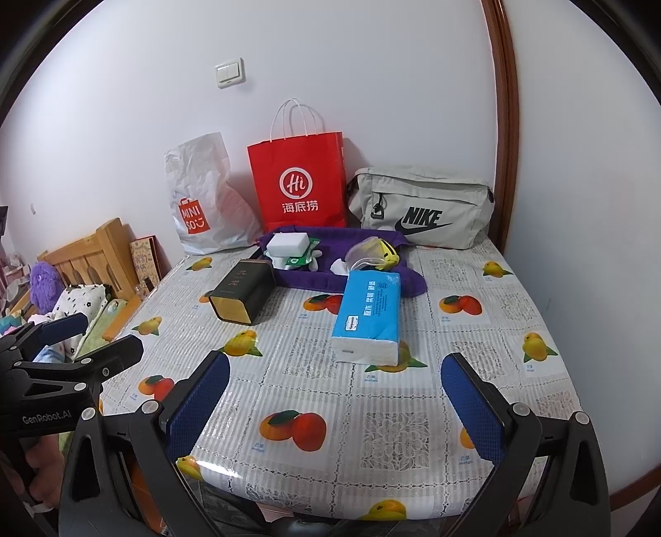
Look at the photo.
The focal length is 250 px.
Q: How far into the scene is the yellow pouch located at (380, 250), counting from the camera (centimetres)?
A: 52.1
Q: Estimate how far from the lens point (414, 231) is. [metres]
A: 0.589
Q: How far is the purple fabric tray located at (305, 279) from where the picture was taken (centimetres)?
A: 49.3
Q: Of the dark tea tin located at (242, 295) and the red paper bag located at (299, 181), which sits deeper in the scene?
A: red paper bag
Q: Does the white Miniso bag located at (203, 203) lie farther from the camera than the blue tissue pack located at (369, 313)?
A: Yes.
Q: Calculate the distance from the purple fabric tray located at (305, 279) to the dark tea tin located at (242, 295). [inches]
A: 5.3
